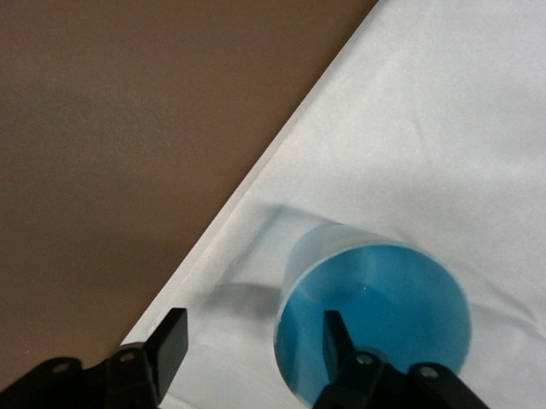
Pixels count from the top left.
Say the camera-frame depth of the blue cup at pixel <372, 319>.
In camera coordinates, the blue cup at pixel <372, 319> has a depth of 18.2 cm.
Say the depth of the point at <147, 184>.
In camera coordinates, the point at <147, 184> has a depth of 20.2 cm.
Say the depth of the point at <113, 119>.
In camera coordinates, the point at <113, 119> has a depth of 19.6 cm.
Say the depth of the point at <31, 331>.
In camera coordinates, the point at <31, 331> has a depth of 21.2 cm.
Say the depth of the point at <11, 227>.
In camera coordinates, the point at <11, 227> has a depth of 20.3 cm.
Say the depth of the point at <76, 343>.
In camera coordinates, the point at <76, 343> has a depth of 21.4 cm.
